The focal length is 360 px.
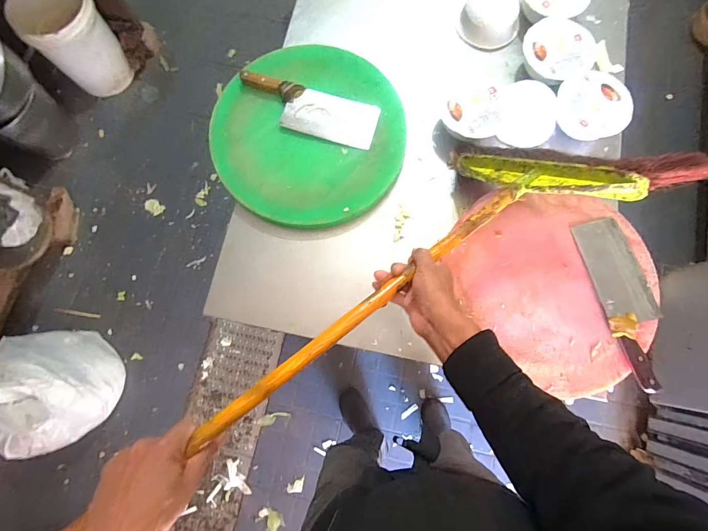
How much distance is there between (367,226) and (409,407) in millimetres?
972

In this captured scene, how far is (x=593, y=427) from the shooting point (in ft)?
4.88

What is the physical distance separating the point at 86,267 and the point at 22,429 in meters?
0.65

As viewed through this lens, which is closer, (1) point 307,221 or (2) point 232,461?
(1) point 307,221

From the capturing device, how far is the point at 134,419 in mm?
1457

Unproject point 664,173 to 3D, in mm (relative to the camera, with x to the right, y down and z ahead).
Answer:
(439, -131, 505)

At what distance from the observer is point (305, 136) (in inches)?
30.21

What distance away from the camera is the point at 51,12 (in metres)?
1.49

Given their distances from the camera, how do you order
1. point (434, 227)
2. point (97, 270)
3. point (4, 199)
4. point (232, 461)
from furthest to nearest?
point (97, 270) > point (232, 461) > point (4, 199) > point (434, 227)

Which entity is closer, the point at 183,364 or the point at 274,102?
the point at 274,102

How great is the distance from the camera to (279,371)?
453mm

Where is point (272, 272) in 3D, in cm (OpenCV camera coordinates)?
(-16.9, 1.5, 76.9)

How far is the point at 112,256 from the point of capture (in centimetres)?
159.8

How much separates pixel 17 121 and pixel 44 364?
36.44 inches

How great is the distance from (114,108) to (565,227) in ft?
6.41

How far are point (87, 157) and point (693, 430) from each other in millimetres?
2529

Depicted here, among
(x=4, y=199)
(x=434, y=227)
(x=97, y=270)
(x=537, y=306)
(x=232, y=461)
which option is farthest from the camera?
(x=97, y=270)

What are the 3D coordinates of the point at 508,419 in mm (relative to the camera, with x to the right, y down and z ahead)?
(163, 161, 381)

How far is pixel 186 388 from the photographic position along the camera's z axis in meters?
1.48

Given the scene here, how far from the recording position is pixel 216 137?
0.78 meters

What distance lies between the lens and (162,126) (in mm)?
1706

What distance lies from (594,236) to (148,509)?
808mm

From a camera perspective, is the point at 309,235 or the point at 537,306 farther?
the point at 309,235
